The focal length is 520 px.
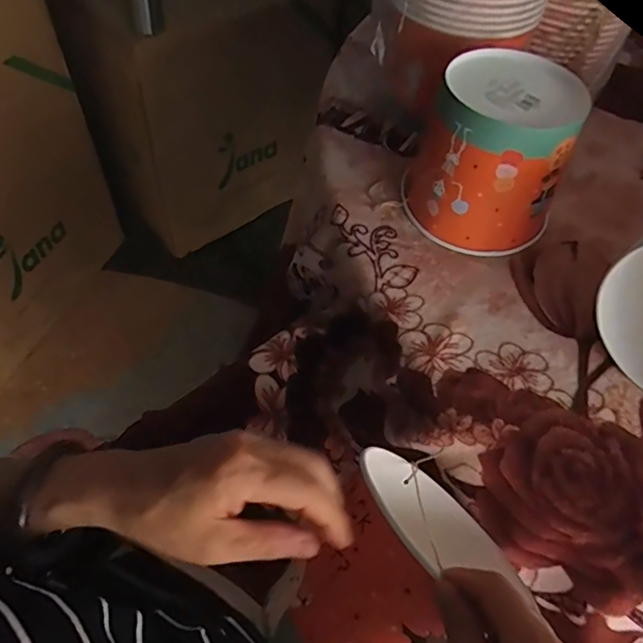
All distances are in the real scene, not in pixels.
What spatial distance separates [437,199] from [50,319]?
111.8cm

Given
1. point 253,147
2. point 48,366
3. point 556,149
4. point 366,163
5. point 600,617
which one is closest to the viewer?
point 600,617

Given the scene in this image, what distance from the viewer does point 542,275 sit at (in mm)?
511

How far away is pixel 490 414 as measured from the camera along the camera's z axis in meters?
0.42

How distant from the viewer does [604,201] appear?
23.03 inches

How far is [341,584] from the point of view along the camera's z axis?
0.34 meters

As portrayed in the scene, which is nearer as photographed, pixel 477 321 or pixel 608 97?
pixel 477 321

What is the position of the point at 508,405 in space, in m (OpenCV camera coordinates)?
(0.153, 0.069, 0.422)

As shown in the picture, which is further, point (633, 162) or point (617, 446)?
point (633, 162)

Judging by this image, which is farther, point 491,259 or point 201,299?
point 201,299

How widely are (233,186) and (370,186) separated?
1.00 m

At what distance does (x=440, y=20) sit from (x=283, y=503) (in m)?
0.46

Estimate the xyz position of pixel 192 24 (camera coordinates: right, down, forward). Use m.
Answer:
(-0.317, -0.727, 1.262)

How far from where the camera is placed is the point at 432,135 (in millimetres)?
532

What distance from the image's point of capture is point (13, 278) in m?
1.17

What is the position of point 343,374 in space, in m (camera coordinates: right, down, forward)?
(0.023, 0.057, 0.554)

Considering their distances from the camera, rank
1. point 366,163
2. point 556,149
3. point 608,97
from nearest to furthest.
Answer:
point 556,149 < point 366,163 < point 608,97

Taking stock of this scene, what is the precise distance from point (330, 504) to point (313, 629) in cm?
11.7

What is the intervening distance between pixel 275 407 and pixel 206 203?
3.518ft

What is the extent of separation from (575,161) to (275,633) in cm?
58.9

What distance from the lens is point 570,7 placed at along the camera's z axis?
57.0cm

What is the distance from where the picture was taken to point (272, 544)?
274mm

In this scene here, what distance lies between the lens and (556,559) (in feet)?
1.31
